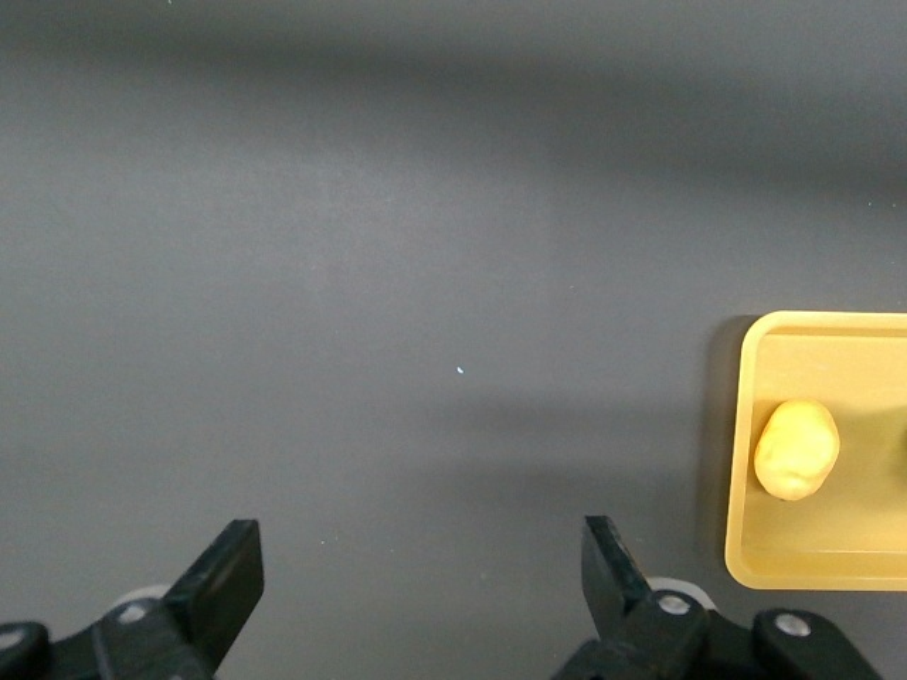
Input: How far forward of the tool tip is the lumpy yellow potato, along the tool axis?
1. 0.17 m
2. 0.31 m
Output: 2
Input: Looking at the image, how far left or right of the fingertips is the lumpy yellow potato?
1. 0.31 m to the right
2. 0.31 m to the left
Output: 1
